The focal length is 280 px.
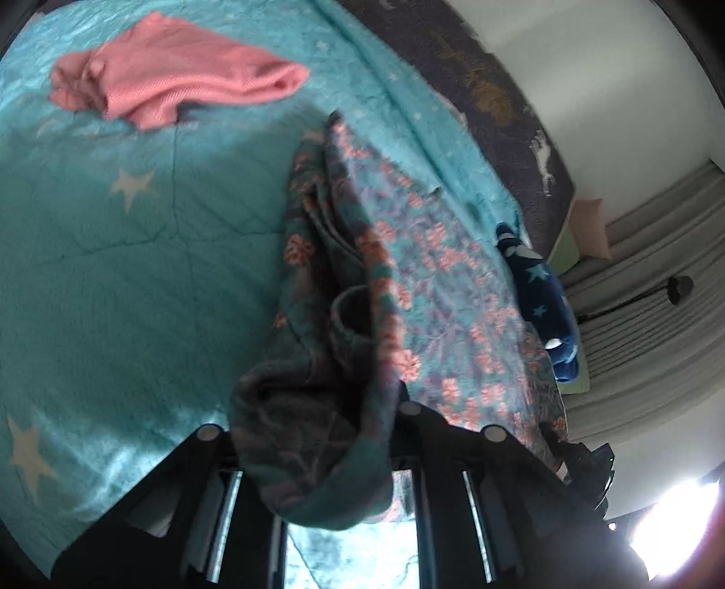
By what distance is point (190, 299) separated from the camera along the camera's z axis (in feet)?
0.301

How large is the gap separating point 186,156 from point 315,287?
0.330ft

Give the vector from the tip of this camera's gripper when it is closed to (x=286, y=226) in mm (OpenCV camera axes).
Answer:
(-32, -65, 4)

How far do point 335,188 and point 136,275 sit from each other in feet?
0.345

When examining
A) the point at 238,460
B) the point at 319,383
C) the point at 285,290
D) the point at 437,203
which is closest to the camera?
the point at 238,460

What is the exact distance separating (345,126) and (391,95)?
1.504ft

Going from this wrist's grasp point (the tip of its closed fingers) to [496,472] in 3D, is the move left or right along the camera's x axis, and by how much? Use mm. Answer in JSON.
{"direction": "right", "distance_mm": 36}

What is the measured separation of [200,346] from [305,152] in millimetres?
141

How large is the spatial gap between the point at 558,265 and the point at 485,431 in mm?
1538

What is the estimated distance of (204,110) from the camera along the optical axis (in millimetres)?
139

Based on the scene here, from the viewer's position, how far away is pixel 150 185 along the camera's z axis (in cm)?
9.9

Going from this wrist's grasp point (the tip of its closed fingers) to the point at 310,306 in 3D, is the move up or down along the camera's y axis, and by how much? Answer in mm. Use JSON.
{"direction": "up", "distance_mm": 28}

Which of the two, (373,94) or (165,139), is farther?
(373,94)

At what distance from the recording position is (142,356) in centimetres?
7.2

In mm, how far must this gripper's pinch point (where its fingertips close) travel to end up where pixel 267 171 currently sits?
113

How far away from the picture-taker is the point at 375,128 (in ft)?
0.957

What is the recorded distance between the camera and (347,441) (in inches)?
2.79

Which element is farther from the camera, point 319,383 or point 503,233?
point 503,233

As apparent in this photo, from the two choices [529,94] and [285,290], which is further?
[529,94]

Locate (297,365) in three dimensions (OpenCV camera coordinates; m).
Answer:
(-0.017, 0.025, 0.088)

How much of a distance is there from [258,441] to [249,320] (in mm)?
51

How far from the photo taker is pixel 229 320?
0.322 feet

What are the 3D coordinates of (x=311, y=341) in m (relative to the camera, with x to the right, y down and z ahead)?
(-0.014, 0.019, 0.095)

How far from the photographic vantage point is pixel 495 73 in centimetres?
72.7

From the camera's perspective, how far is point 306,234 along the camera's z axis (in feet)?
0.426

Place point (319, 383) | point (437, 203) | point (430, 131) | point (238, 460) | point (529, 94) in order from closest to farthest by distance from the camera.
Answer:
point (238, 460)
point (319, 383)
point (437, 203)
point (430, 131)
point (529, 94)

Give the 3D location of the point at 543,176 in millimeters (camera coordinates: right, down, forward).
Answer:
(814, -475, 910)
